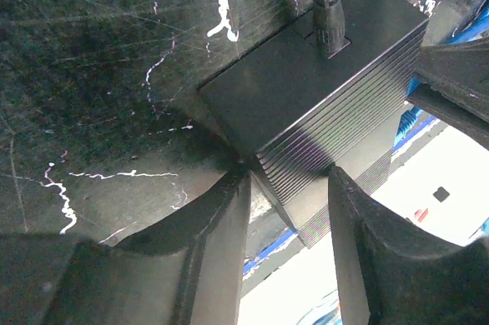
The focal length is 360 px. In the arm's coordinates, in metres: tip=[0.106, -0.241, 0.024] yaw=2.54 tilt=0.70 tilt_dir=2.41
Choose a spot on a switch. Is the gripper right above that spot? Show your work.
Switch: at (307, 108)
Spot straight below the gripper: (289, 171)
Error right in the image ≈ -0.001 m
Error up in the image ≈ 0.053 m
Image right, in the arm's axes = (cos(yaw), sin(yaw)) = (cos(2.54), sin(2.54)) = (-0.824, 0.566)
Image up, in the arm's axes = (-sin(yaw), cos(yaw)) = (-0.566, -0.824)
Move = error right · image right + error up · image up = -0.001 · (-0.824, 0.566) + 0.053 · (-0.566, -0.824) = (-0.029, -0.044) m
New position = tip + move = (0.106, -0.241) + (-0.029, -0.044) = (0.077, -0.285) m
Length of the move = √((-0.029)² + (-0.044)²) = 0.053 m
Lined up (within 0.02 m)? 0.053 ≥ 0.02, so no
